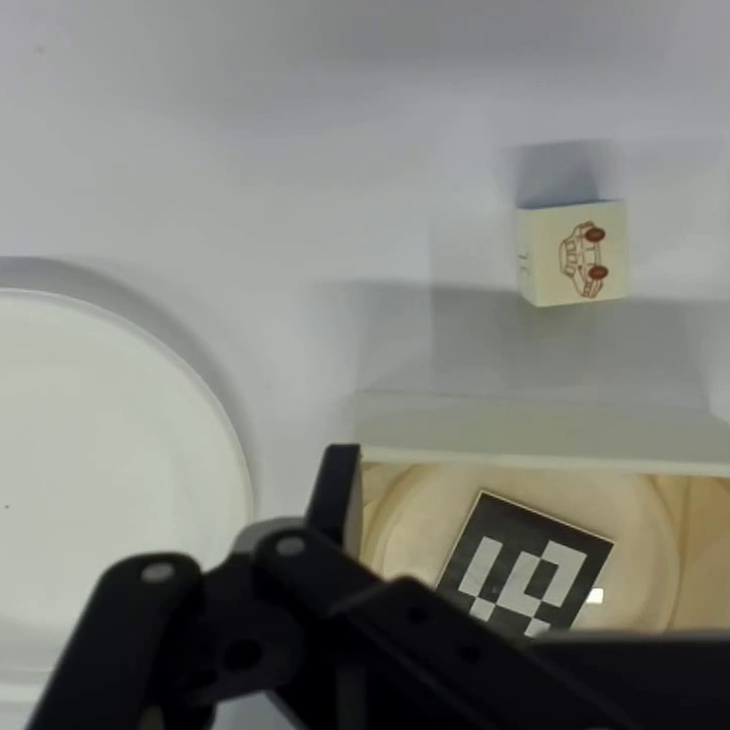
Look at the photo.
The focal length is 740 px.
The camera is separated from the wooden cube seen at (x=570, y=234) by 23.5 cm.
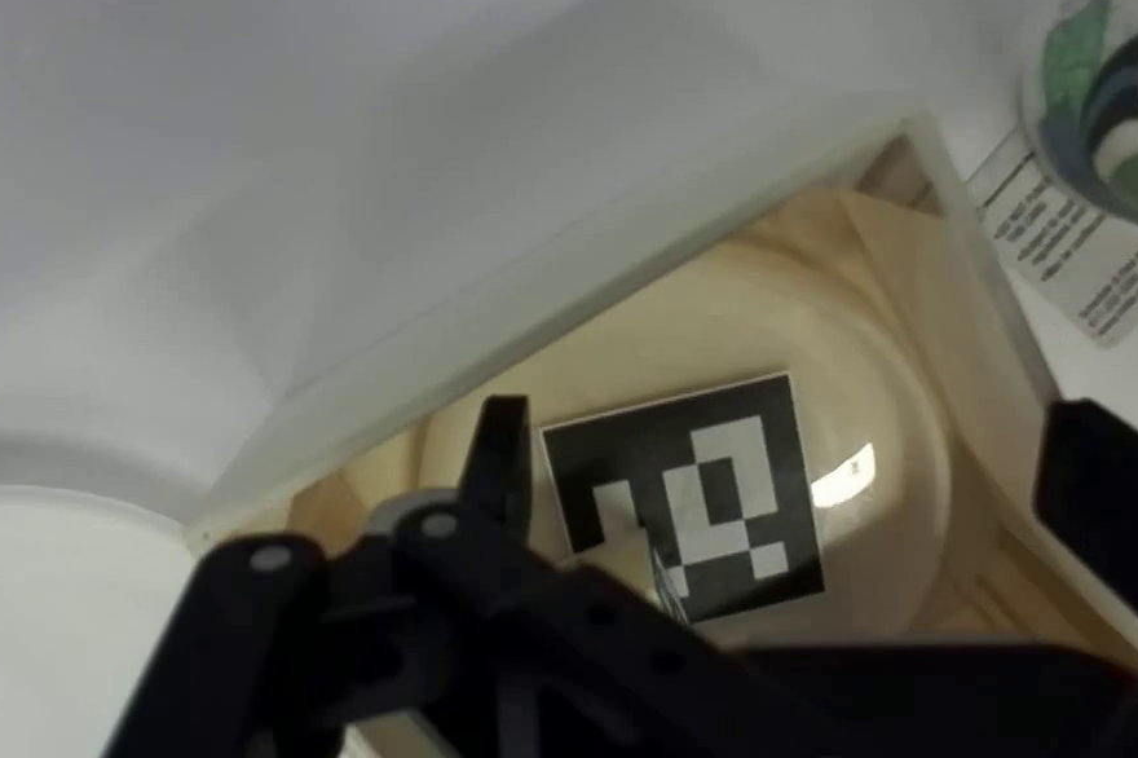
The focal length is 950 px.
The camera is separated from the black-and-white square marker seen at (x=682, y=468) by 20.9 cm.
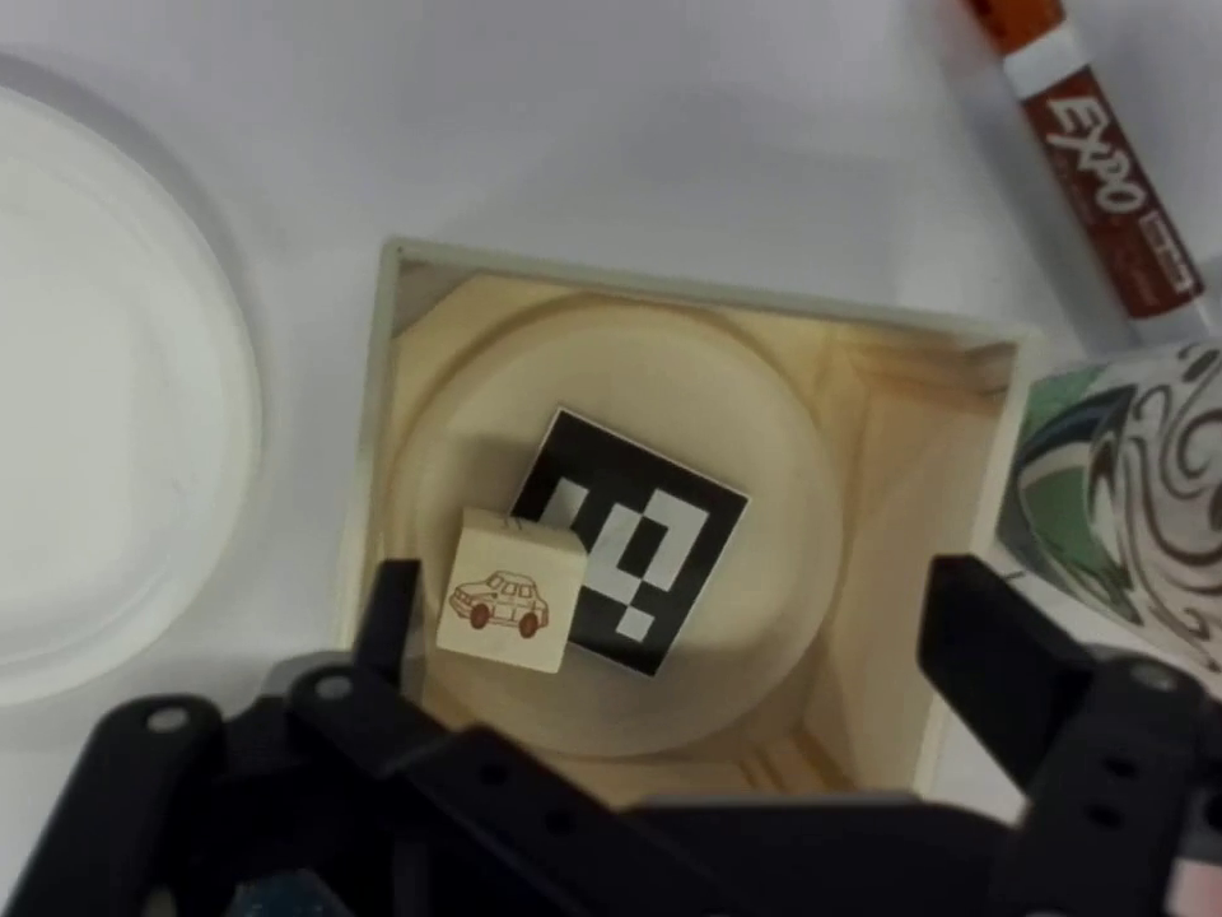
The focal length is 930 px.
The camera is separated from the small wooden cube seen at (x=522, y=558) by 20.8 cm.
